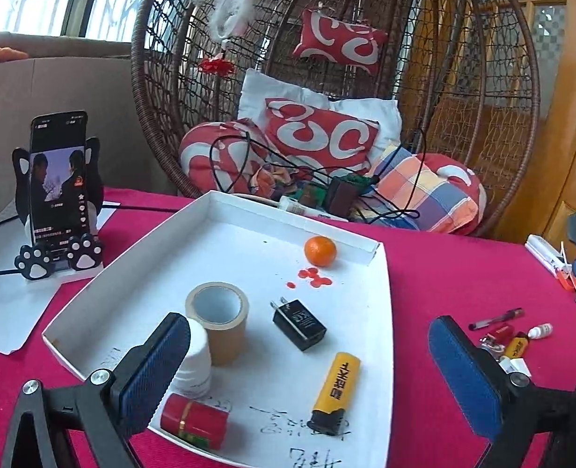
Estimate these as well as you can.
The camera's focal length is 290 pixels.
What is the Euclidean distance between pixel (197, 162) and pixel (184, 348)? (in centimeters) 41.8cm
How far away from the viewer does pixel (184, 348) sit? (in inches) 4.0in
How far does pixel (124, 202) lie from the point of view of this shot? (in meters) 0.395m
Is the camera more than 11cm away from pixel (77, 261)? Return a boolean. true
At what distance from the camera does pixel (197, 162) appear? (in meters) 0.468m
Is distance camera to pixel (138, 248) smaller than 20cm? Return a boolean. false
